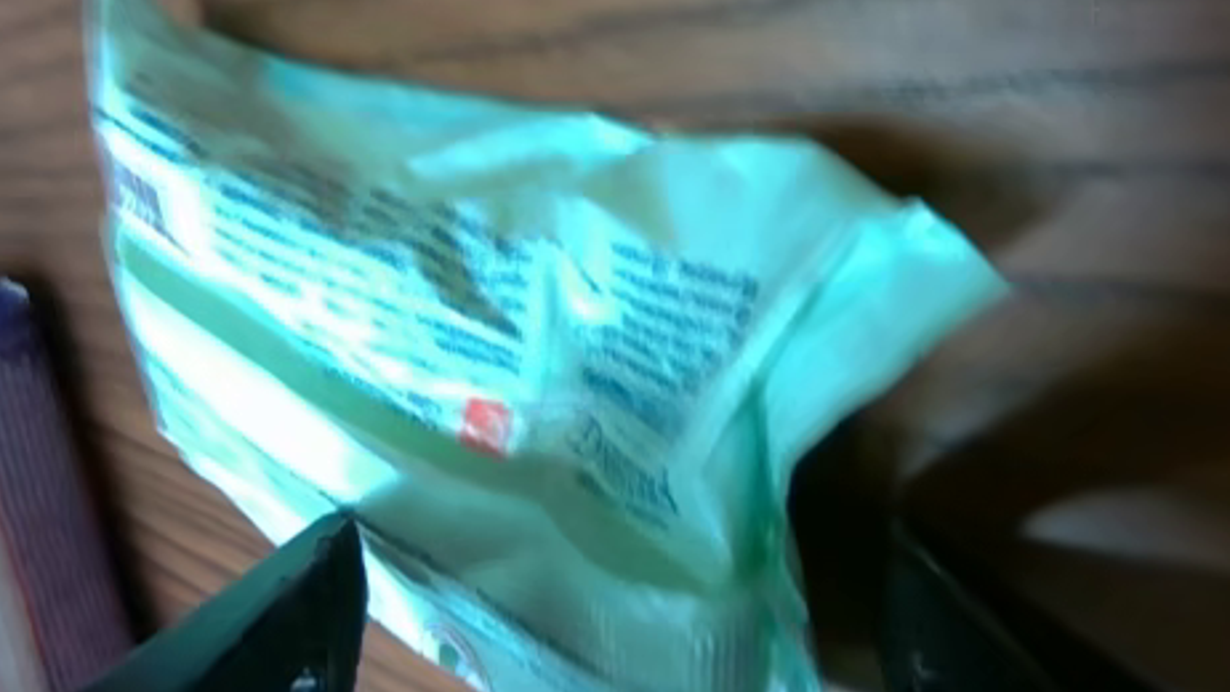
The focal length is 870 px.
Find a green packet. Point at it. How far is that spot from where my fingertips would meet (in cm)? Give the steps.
Where the fingertips would meet: pixel (615, 563), depth ≈ 9.5 cm
Green packet: pixel (515, 320), depth ≈ 9.5 cm
Forward = object depth − fingertip depth = 9.5 − 9.5 = 0.0 cm
Right of the fingertips ≈ -1.1 cm
Down from the fingertips ≈ -2.7 cm
Distance = √(forward² + right² + down²) = √(0.0² + (-1.1)² + (-2.7)²) = 2.9 cm
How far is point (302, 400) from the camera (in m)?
0.108
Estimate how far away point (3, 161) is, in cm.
17.8
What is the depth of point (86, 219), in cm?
16.7
